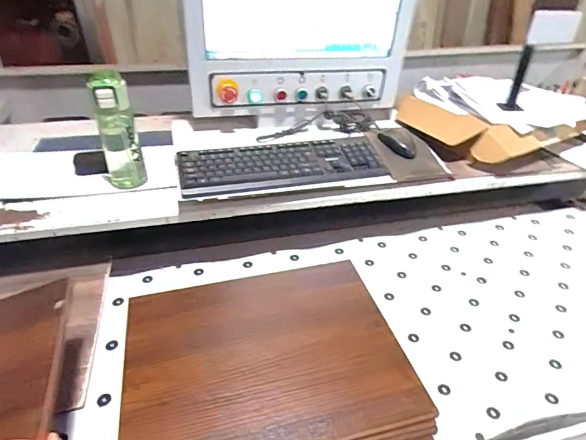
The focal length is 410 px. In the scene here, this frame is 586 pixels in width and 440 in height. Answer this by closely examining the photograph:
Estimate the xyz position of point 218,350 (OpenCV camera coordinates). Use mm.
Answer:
(-107, 187, 584)

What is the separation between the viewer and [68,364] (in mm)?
653

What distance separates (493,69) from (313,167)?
860 mm

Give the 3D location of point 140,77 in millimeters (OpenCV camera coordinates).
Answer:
(-547, -511, 1470)

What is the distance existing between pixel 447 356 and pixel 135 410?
476 millimetres

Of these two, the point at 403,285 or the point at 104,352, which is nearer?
the point at 104,352

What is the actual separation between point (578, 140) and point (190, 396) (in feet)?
3.227

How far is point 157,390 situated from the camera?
52.9 centimetres

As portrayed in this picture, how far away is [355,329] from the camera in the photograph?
1.998 ft

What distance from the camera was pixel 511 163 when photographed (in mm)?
876

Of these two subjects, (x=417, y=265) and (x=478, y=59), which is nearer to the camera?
(x=417, y=265)

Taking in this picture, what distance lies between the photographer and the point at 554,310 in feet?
2.413

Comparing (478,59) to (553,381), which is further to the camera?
(478,59)

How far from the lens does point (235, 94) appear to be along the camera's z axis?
92.0 cm

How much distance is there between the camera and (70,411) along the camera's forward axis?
0.592 m

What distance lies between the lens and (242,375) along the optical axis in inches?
21.65

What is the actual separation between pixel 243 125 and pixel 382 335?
61.9 cm

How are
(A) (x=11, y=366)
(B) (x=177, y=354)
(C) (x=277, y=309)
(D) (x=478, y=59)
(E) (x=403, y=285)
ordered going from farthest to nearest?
(D) (x=478, y=59), (E) (x=403, y=285), (C) (x=277, y=309), (B) (x=177, y=354), (A) (x=11, y=366)

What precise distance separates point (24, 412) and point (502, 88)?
1.068m

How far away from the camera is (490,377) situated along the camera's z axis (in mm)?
637

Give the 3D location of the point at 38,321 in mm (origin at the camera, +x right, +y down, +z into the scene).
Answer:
(-332, 132, 534)

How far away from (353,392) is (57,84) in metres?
1.354

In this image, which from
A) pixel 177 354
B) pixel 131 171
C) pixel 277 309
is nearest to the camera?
pixel 177 354
